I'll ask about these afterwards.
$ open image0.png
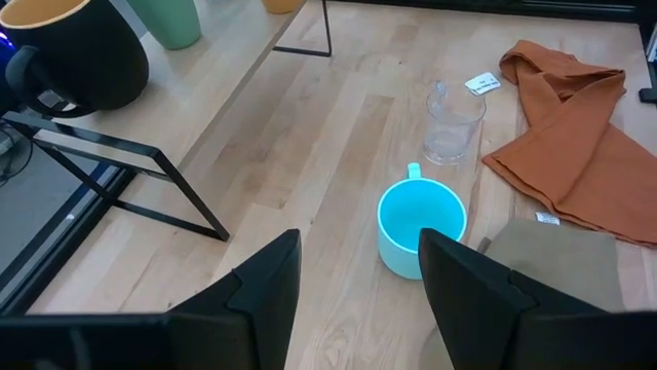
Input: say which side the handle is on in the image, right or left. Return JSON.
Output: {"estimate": "left"}
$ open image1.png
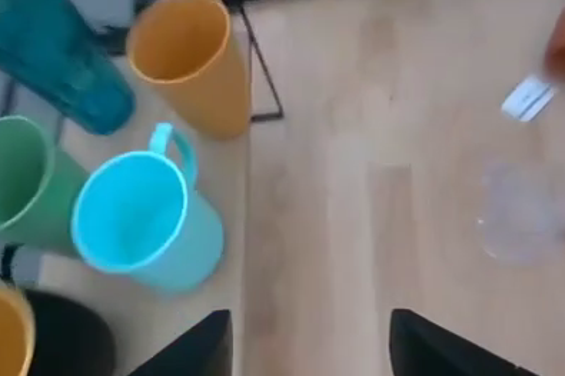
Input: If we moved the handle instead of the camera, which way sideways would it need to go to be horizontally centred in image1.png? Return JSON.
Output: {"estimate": "right"}
